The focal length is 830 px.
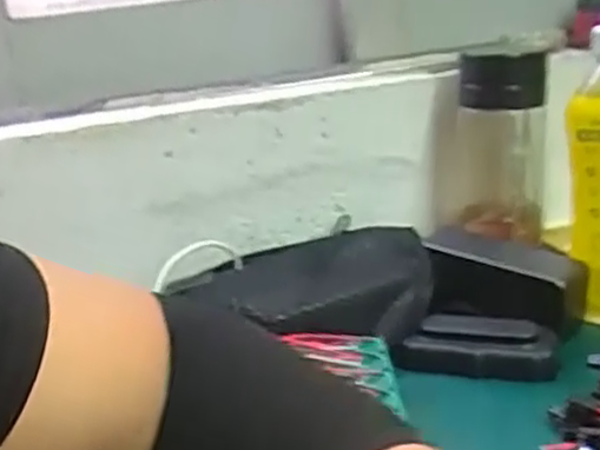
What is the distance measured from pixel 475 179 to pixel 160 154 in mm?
271

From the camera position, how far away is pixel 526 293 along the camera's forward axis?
604mm

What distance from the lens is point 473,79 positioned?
0.652 meters

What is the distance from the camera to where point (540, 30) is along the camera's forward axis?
775mm

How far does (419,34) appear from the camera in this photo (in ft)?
2.891

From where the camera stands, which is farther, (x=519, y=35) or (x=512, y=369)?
(x=519, y=35)

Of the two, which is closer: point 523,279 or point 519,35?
point 523,279

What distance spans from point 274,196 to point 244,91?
0.098m

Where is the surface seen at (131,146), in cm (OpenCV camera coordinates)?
(-13.8, -6.4, 67.7)

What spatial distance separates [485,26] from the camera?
0.816m

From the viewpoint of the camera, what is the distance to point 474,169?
710 millimetres

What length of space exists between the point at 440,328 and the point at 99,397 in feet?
1.170

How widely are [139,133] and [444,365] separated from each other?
12.08 inches

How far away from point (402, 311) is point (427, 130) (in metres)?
0.174

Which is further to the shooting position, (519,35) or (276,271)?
(519,35)

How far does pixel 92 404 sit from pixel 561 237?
0.598 meters

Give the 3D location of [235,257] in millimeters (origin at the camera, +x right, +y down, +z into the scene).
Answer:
(-54, 27, 694)

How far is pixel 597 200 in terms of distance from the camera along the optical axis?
592 mm

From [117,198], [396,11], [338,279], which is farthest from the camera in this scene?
[396,11]

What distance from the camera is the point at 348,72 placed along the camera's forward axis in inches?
29.04

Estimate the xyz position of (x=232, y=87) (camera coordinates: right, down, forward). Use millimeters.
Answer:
(-60, -122, 738)

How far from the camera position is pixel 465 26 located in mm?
847

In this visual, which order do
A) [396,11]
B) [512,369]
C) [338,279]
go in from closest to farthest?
1. [512,369]
2. [338,279]
3. [396,11]
